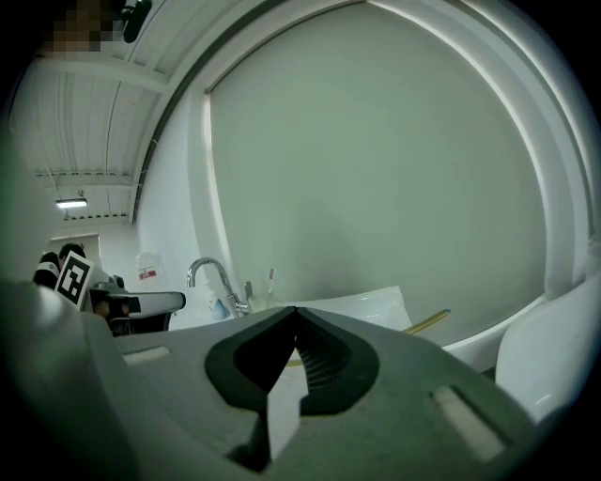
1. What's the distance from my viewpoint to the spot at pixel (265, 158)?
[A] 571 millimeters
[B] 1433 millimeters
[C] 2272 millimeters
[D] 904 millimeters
[A]
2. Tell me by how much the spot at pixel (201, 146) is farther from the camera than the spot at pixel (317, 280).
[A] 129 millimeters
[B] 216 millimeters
[B]
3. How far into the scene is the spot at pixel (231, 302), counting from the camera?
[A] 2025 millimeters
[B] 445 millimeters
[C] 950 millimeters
[B]
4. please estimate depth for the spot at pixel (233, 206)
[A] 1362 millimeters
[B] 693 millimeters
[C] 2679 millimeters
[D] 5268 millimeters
[B]
